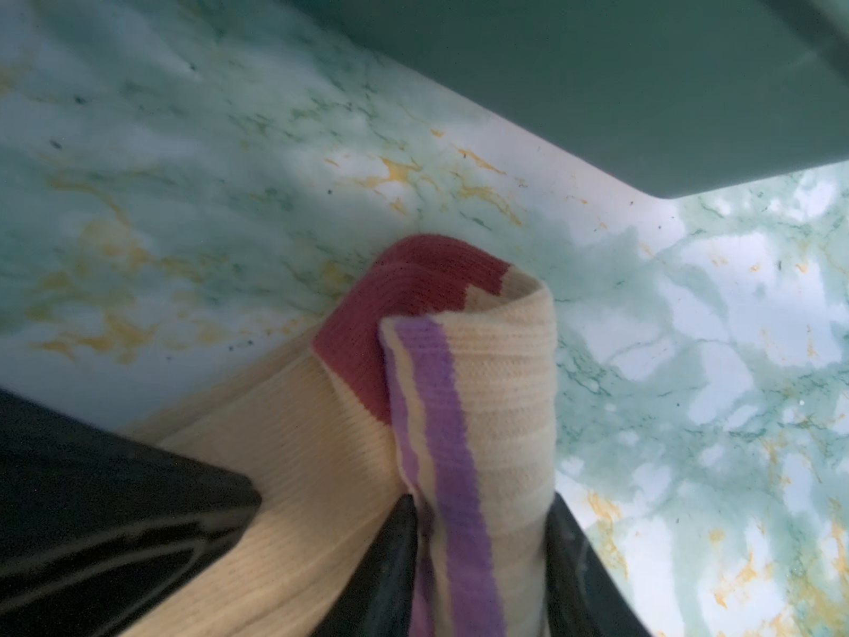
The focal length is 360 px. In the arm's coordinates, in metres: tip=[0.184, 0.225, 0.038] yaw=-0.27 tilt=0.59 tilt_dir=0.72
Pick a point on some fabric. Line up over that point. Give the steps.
Fabric: pixel (407, 399)
Spot straight below the gripper: (471, 513)
Gap right in the image ≈ -0.018 m
Gap up in the image ≈ 0.031 m
Image right, in the arm's axes = (cos(yaw), sin(yaw)) = (cos(-0.27), sin(-0.27)) = (0.964, -0.267)
Image up, in the arm's axes = (-sin(yaw), cos(yaw)) = (0.267, 0.964)
Move = gap right × image right + gap up × image up = -0.018 × (0.964, -0.267) + 0.031 × (0.267, 0.964) = (-0.009, 0.035) m
Goal = tip + move = (0.184, 0.225) + (-0.009, 0.035) = (0.175, 0.260) m
Distance to move = √((-0.009)² + 0.035²) = 0.036 m
Lined up to begin with (within 0.02 m)? 0.036 ≥ 0.02, so no
